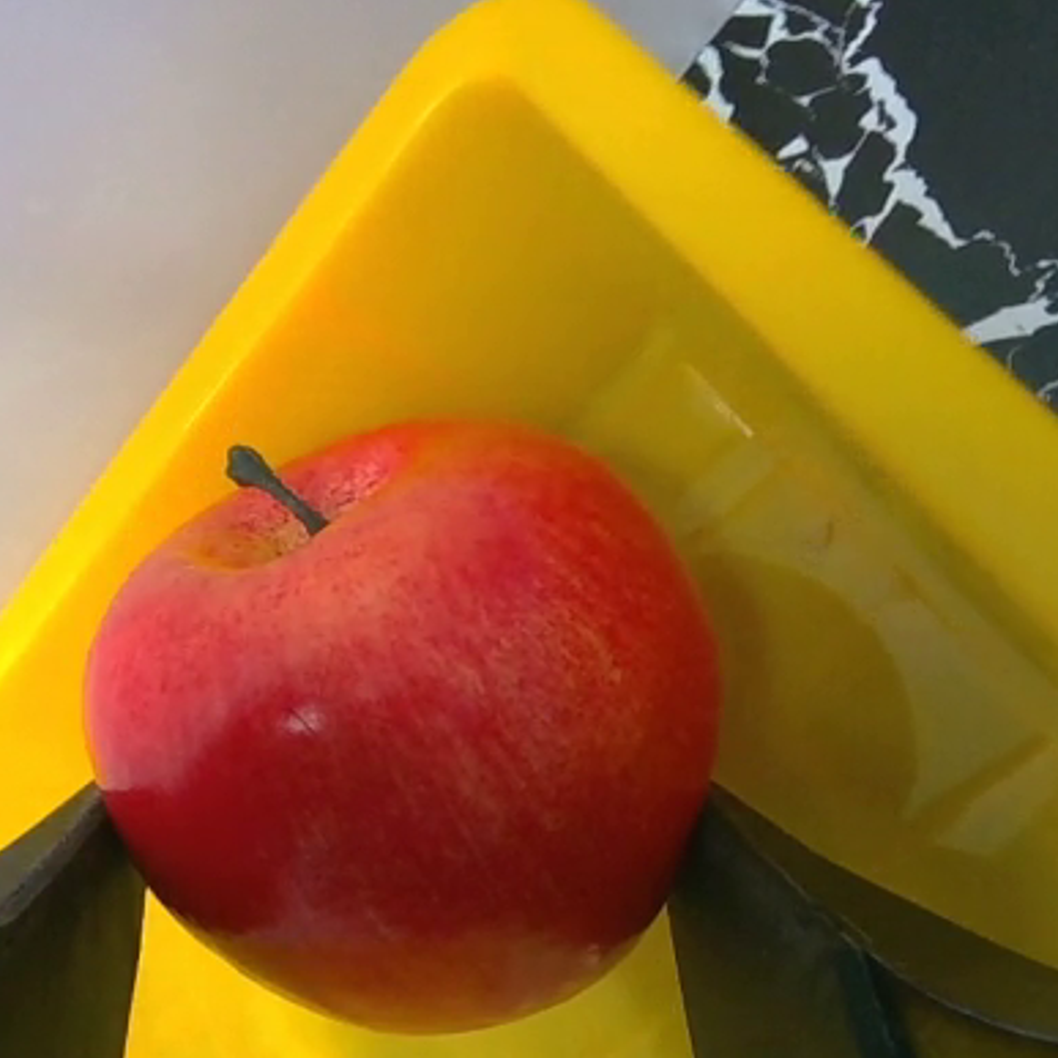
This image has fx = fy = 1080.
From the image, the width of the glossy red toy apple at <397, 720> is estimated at 7.2cm.
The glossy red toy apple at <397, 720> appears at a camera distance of 10.5cm.
